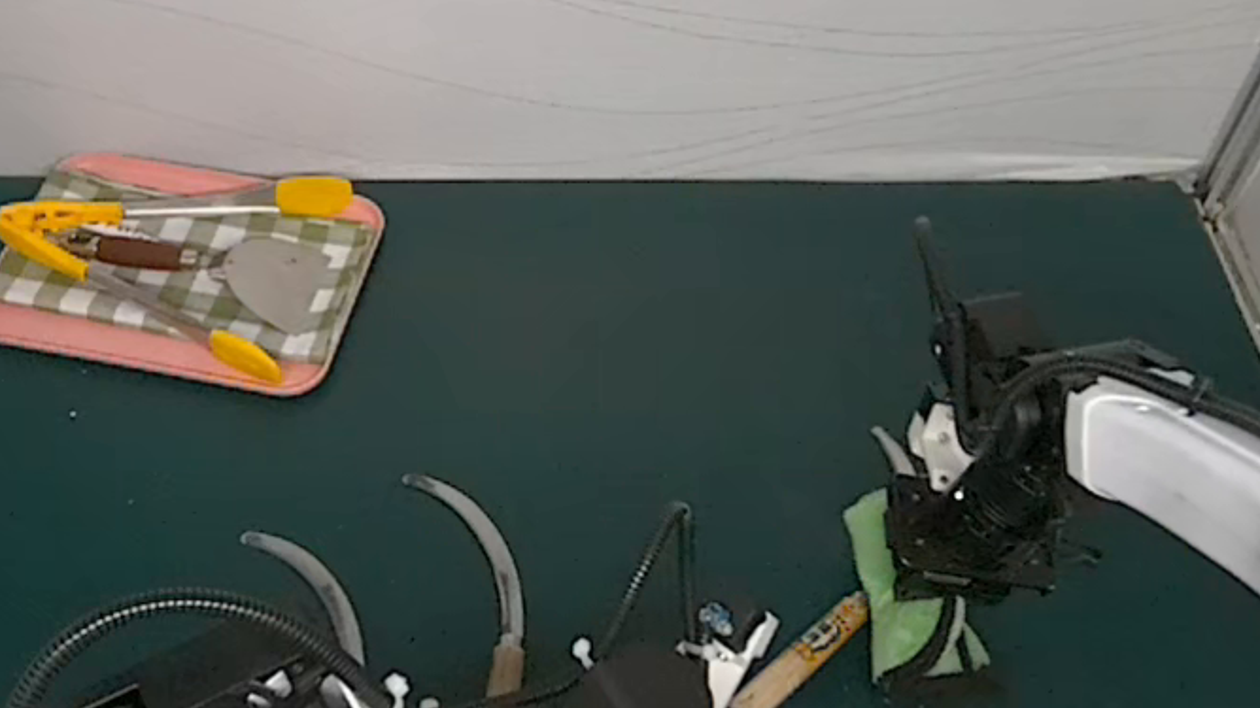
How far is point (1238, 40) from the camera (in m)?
1.174
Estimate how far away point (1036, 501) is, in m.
0.772
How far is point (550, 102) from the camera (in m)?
1.186
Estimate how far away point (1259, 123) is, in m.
1.201
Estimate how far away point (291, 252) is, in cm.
117.5
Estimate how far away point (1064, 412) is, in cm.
69.2
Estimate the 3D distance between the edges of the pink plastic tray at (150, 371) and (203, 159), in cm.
22.3
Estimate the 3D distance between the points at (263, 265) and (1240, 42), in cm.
84.9
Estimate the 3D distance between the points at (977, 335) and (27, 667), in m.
0.550
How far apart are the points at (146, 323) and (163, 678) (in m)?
0.631
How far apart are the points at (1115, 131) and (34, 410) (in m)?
0.957
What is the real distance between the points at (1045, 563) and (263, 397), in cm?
57.9
